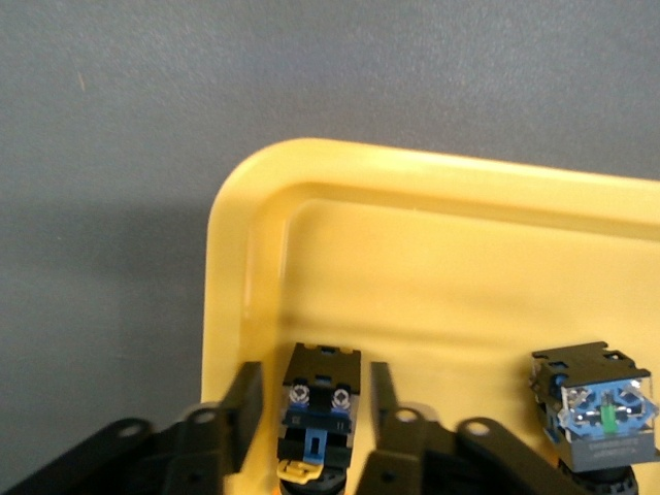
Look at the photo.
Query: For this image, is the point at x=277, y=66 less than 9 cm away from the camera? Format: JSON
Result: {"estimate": false}
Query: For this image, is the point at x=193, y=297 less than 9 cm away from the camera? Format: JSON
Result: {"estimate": false}
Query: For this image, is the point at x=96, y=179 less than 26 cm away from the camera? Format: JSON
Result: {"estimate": true}
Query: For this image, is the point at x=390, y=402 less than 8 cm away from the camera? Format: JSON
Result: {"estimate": false}
